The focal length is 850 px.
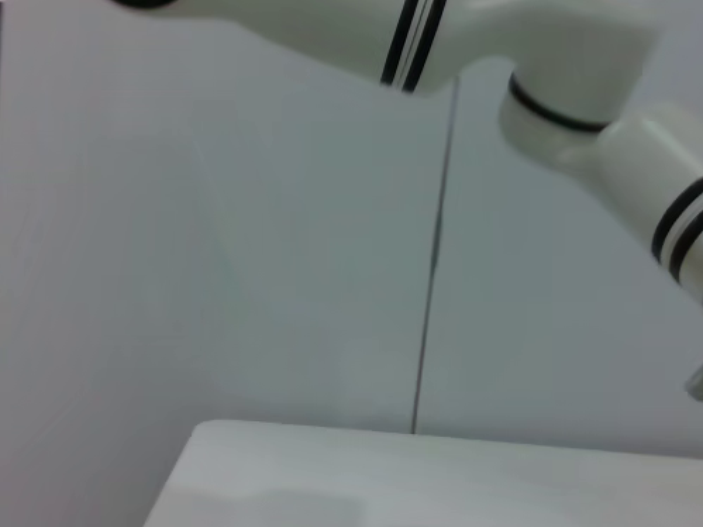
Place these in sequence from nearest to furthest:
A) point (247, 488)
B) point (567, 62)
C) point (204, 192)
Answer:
point (567, 62) < point (247, 488) < point (204, 192)

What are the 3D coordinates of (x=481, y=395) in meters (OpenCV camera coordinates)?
(0.122, 0.124, 0.795)

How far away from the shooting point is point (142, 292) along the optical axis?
775 mm

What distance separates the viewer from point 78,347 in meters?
0.78

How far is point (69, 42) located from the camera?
2.420ft

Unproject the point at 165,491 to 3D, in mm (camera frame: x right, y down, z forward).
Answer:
(-131, 161, 609)

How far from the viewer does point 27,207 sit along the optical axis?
0.76 m

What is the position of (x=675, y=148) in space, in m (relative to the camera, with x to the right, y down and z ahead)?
(0.157, -0.056, 0.411)

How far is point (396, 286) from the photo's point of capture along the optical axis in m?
0.78

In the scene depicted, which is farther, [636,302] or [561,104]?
[636,302]

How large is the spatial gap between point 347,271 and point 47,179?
272mm

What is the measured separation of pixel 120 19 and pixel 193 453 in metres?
0.37

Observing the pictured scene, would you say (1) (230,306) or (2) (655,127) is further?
(1) (230,306)

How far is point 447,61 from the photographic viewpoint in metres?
0.40

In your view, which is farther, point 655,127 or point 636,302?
point 636,302

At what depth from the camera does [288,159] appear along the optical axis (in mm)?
756

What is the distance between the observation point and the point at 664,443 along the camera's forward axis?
0.81 metres

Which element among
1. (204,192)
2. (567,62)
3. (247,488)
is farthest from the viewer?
(204,192)

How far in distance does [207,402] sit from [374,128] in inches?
11.55

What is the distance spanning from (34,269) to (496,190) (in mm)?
417

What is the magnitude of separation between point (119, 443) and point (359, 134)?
361 mm

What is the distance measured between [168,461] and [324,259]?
0.791 feet

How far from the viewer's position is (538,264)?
2.539ft
